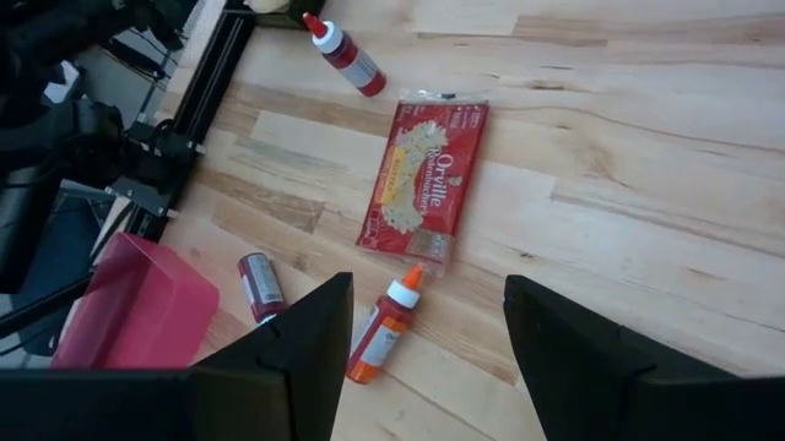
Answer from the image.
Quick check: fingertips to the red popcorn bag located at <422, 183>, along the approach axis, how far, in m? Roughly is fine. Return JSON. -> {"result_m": 0.28}
